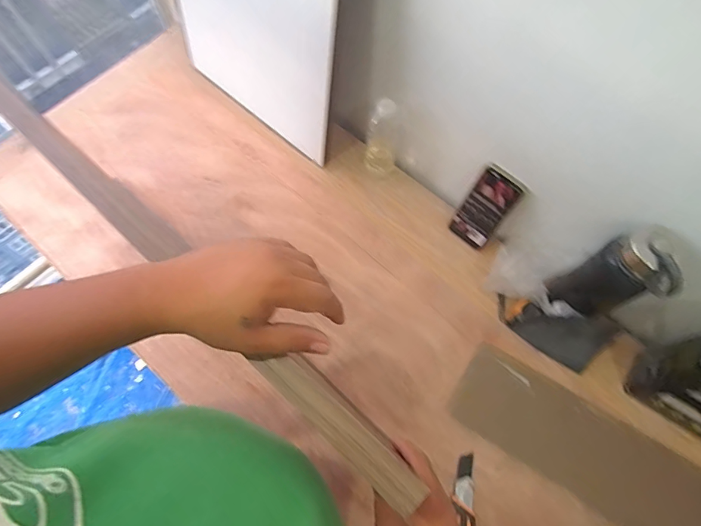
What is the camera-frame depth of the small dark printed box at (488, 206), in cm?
78.2
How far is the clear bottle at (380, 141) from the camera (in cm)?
83.9
